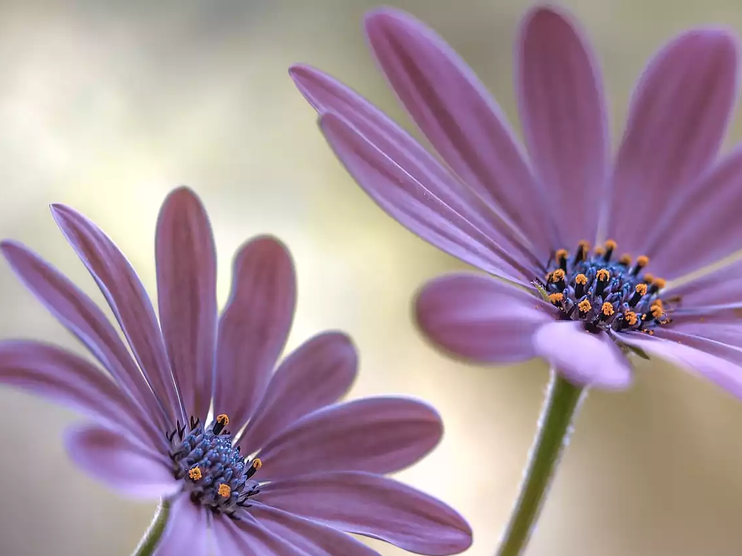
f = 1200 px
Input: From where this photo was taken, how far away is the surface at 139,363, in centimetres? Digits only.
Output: 10.7
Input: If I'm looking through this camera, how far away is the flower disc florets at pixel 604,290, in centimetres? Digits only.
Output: 12.0
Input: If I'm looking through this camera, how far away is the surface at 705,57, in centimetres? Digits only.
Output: 12.0
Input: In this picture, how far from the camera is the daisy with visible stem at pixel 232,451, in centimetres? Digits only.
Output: 11.3
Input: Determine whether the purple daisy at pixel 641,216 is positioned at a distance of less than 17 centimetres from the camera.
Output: yes
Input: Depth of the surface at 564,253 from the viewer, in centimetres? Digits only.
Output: 12.3
